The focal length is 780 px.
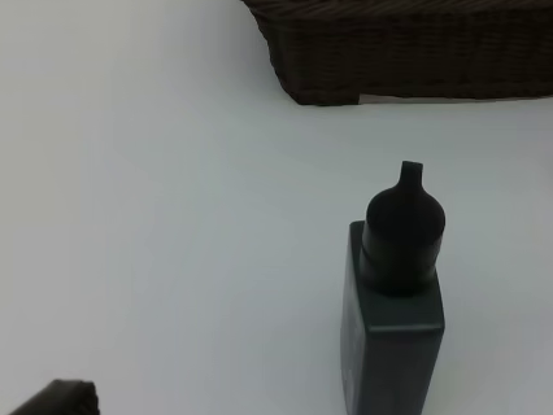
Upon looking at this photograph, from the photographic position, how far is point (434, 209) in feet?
0.923

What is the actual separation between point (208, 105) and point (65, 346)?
0.635ft

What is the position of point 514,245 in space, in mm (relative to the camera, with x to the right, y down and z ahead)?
(141, 23, 458)

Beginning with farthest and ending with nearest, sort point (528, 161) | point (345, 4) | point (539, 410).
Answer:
point (528, 161) > point (345, 4) > point (539, 410)

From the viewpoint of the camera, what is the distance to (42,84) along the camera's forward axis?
54.8 centimetres

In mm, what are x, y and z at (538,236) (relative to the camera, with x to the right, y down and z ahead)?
(156, 18, 462)

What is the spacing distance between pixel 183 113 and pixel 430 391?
24.8cm

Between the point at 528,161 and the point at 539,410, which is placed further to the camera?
the point at 528,161

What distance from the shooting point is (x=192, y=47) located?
1.882 ft

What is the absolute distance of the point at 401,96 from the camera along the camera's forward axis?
1.732 feet

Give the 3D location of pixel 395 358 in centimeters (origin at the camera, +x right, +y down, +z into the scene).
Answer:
(4.6, 5.9, 30.6)

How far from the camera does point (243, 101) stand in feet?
1.764

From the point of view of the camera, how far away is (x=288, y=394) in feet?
1.310

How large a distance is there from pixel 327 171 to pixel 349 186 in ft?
0.058

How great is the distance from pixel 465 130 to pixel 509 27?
0.077 metres

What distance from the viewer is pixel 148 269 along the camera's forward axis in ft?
1.476

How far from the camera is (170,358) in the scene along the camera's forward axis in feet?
1.356

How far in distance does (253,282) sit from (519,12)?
22.3 cm

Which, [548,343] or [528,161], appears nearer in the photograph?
[548,343]

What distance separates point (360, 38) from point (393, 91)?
0.063 metres

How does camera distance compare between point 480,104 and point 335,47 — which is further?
point 480,104

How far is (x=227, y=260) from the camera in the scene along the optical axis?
0.453m

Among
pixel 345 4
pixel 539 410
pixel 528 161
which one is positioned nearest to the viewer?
pixel 539 410
